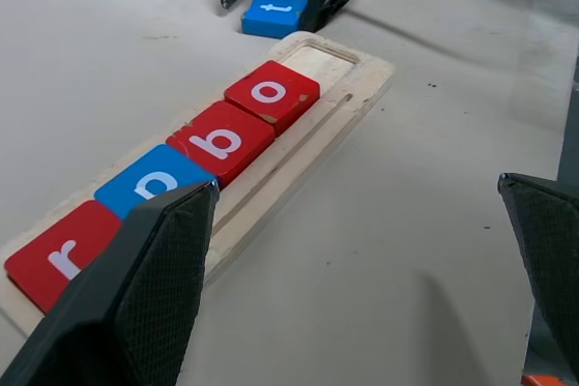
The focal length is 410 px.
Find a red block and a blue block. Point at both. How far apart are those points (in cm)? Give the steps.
Red block: at (41, 267), depth ~ 11.6 cm
Blue block: at (162, 169), depth ~ 14.2 cm
Difference across the image ~ 3.8 cm
Depth difference = 14.2 - 11.6 = 2.6 cm
Straight-line distance = sqrt(difference across the image**2 + depth difference**2) = sqrt(3.8**2 + 2.6**2) = 4.6 cm
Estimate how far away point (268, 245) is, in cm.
13.3
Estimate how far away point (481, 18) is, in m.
0.236
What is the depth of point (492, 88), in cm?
19.2
